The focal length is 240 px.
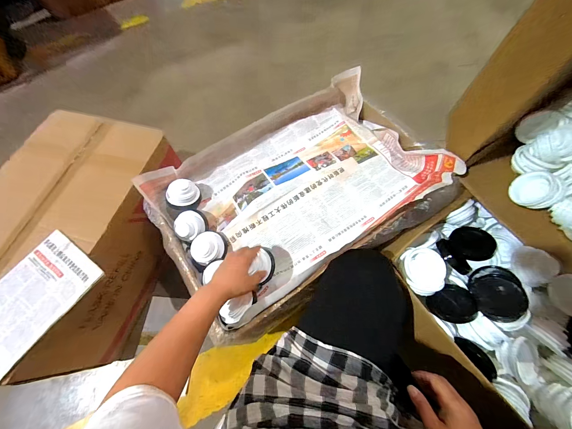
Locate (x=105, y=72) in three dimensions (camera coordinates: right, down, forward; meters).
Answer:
(-1.024, -0.807, 1.378)

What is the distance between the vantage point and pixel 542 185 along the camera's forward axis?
0.54 m

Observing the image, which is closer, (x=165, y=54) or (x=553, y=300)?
(x=553, y=300)

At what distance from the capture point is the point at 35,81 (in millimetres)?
1298

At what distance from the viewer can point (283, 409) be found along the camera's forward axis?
36.8 centimetres

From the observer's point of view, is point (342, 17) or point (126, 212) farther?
point (342, 17)

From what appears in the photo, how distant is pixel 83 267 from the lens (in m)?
0.55

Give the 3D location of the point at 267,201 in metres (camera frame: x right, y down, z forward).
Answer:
(-0.047, -0.036, 0.641)

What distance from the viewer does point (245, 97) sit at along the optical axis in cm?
130.3

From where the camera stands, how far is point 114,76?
1387 mm

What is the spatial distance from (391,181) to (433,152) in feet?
0.40

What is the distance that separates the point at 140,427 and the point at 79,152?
0.74 m

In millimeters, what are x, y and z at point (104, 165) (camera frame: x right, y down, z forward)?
(-539, -145, 723)

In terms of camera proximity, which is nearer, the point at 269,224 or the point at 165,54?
the point at 269,224

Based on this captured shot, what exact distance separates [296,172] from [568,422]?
70.9cm

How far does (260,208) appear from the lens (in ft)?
2.08

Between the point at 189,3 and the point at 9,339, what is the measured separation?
6.437 feet

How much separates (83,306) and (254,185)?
1.672ft

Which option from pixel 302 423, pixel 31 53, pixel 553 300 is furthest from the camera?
pixel 31 53

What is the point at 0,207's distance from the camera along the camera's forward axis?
72.5cm

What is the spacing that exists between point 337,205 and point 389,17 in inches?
61.50

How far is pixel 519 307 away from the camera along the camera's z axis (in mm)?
471

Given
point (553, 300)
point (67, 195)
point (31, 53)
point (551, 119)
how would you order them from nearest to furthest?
point (553, 300), point (551, 119), point (67, 195), point (31, 53)
